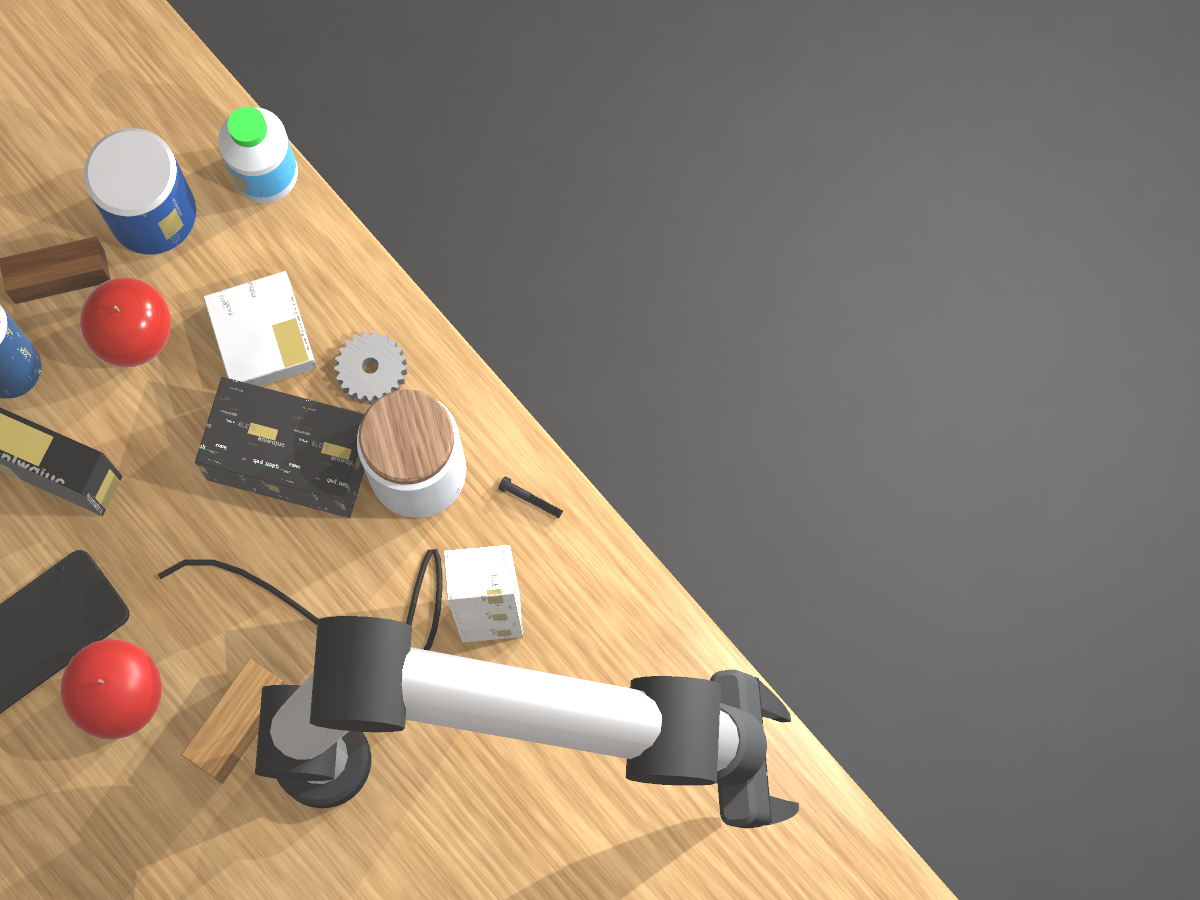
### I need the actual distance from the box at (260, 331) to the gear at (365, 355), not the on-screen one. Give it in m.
Looks like 0.09 metres.

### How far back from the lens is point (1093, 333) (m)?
It's 2.92 metres away.

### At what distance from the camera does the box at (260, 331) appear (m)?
I'd estimate 2.14 metres.

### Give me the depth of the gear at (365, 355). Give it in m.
It's 2.15 metres away.

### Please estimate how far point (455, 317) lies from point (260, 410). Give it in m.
About 0.86 metres, straight-line.

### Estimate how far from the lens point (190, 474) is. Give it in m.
That's 2.14 metres.

